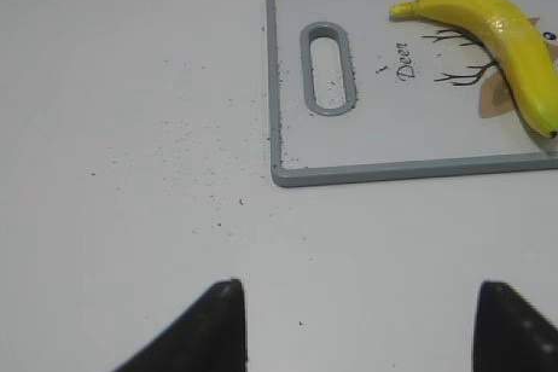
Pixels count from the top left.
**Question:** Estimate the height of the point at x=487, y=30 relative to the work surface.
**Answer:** 0.024 meters.

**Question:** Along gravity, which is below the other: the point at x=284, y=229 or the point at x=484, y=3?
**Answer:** The point at x=284, y=229.

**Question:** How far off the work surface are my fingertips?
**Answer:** 0.215 meters.

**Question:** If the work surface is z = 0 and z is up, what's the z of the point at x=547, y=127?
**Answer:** 0.026 meters.

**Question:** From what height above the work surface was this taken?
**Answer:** 0.329 meters.

